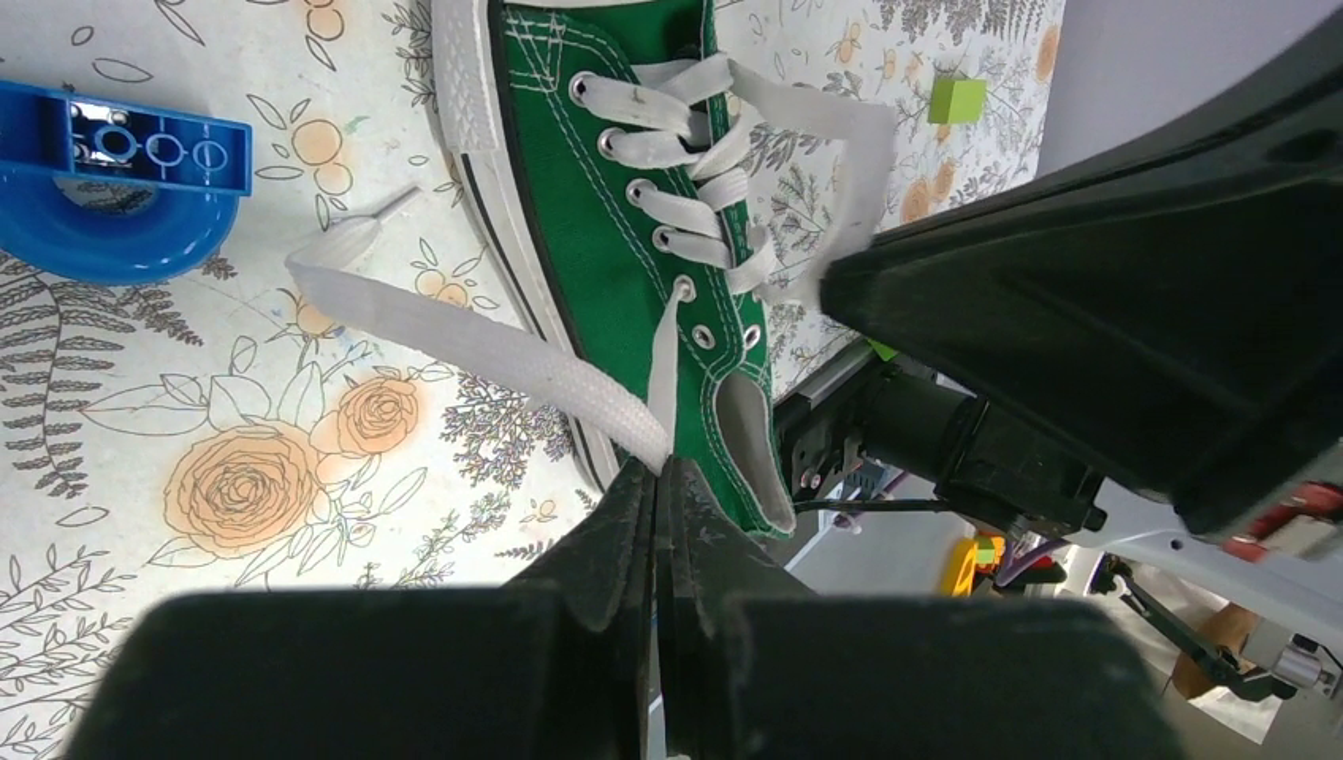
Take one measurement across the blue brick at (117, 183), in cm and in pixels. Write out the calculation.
True size ~ 3.8 cm
Edges: (100, 282), (131, 106)
Size in pixels = sqrt((131 - 100)**2 + (282 - 106)**2) = 179 px
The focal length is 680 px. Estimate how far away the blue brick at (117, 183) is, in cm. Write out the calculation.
Depth = focal length * true size / size in pixels = 680 * 3.8 / 179 = 14.4 cm
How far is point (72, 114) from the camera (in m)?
0.129
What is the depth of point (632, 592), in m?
0.075
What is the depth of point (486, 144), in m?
0.191
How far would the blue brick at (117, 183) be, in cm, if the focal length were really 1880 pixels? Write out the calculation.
Depth = focal length * true size / size in pixels = 1880 * 3.8 / 179 = 39.9 cm
